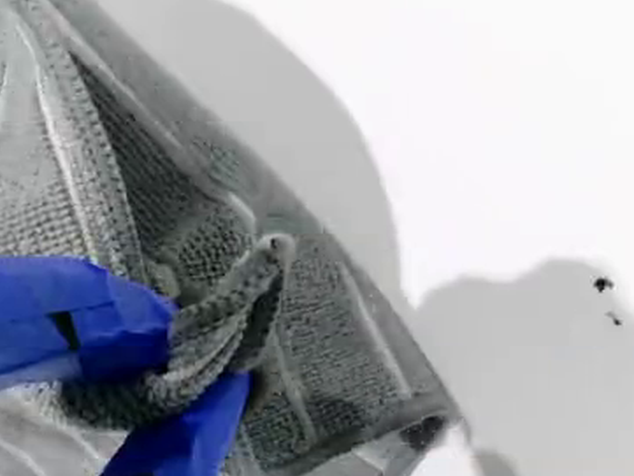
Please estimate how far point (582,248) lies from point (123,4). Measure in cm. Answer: Close to 13 cm.
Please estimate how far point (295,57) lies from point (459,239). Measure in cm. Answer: Close to 6 cm.
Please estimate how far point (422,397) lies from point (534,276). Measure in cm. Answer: Close to 4 cm.
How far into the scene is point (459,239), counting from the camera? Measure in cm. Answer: The camera is 19 cm from point (459,239).
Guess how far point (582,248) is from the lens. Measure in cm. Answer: Depth: 18 cm.
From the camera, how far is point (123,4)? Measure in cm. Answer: Roughly 21 cm.
